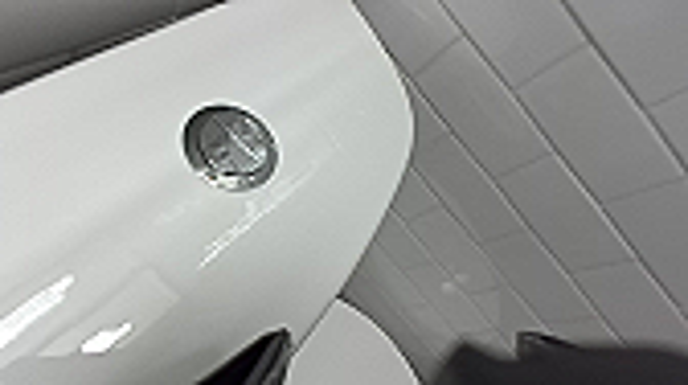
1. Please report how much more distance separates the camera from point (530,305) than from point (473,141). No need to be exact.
around 87 millimetres
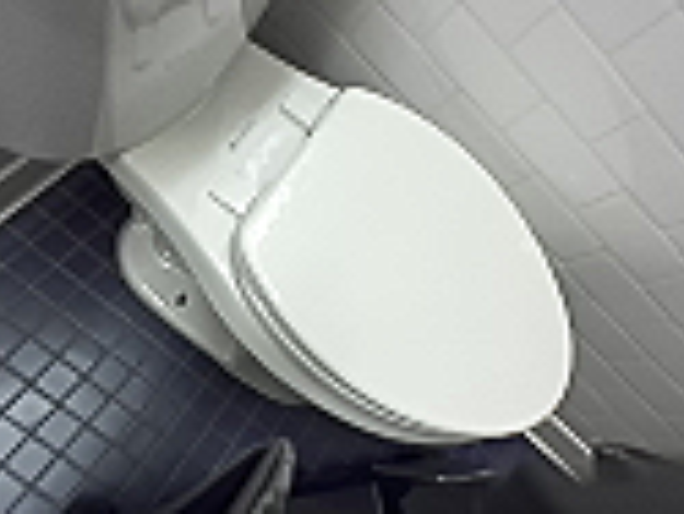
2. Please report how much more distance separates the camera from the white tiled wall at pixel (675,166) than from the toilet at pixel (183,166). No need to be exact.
around 82 millimetres
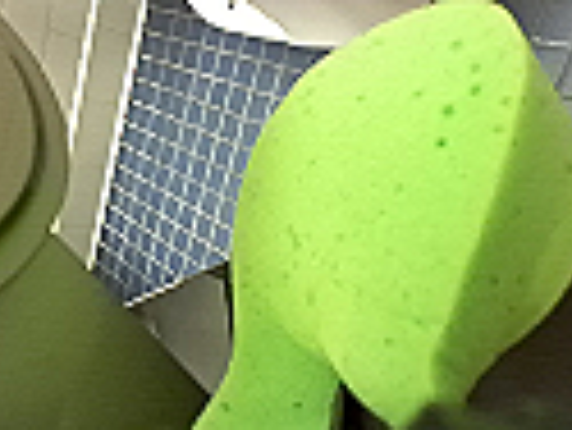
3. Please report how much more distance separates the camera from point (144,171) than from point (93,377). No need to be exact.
around 783 millimetres
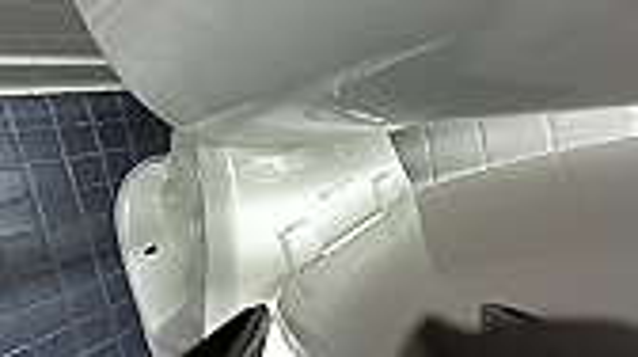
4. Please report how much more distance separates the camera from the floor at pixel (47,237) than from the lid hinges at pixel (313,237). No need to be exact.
around 224 millimetres
